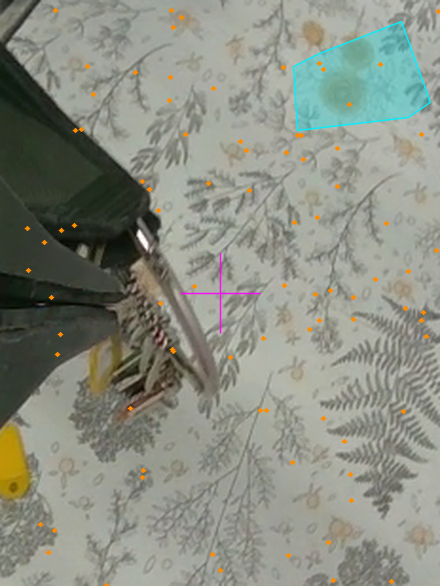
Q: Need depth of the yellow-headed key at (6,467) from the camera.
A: I'd say 463 mm.
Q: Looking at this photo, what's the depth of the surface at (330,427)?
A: 521 mm from the camera.
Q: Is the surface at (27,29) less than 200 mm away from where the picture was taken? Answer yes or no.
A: no
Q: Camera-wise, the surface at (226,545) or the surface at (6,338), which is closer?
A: The surface at (6,338) is closest.
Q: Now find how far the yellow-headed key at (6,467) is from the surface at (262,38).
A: Around 376 mm.
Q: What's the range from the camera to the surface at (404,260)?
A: 569 mm from the camera.
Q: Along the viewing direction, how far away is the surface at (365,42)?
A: Close to 612 mm.
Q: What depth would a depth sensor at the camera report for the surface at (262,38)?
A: Its depth is about 592 mm.
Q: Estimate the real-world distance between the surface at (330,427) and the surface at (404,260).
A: Just about 142 mm.
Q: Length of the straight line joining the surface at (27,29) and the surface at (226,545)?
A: Roughly 395 mm in a straight line.
